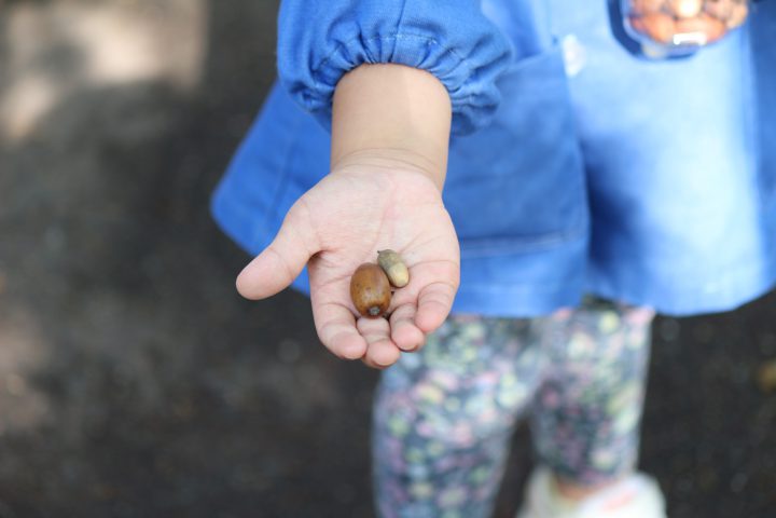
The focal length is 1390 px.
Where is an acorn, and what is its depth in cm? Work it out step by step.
Pixel: (370, 290)
Edges: (365, 262), (374, 316)
Apparent size = √((374 − 365)² + (316 − 262)²) = 55 px
True size ≈ 2.0 cm
Depth = focal length × true size ÷ apparent size = 1390 × 2.0 ÷ 55 = 50.5 cm
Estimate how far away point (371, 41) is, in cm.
51.8
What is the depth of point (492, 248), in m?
0.614
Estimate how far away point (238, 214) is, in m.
0.641
